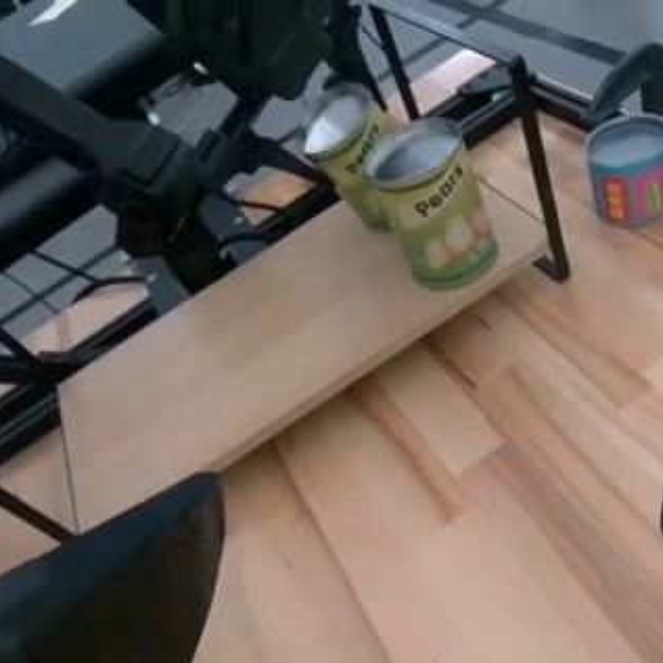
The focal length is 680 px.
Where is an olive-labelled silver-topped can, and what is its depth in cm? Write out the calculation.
Position in the image: (346, 126)
Opposite edges: (345, 199), (348, 82)
Size in pixels = √((348 - 345)² + (199 - 82)²) = 117 px
Actual size ≈ 8.4 cm
Distance from the camera = focal length · actual size / size in pixels = 680 · 8.4 / 117 = 48.8 cm
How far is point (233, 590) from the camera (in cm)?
45.8
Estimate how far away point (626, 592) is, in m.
0.36
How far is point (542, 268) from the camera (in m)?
0.54
